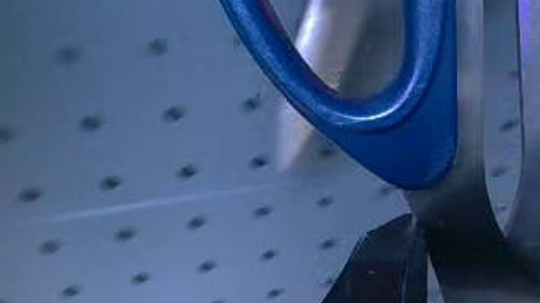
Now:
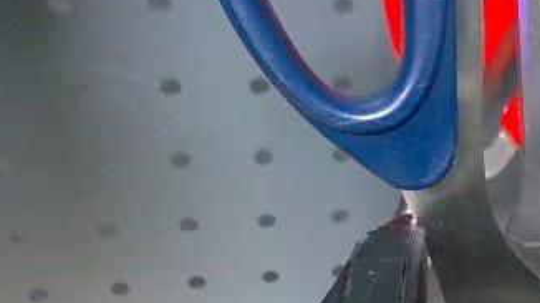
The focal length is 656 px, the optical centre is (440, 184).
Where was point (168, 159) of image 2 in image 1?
out of view
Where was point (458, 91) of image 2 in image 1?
moved
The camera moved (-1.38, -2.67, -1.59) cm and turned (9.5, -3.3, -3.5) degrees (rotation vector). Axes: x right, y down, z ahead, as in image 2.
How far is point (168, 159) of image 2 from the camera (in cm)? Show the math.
Match in image 1: out of view, so can't triangulate
Depth by eye ~ 21.1 cm
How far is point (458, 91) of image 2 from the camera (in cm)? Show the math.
Match in image 1: it moved, so can't triangulate
Depth by eye ~ 8.7 cm
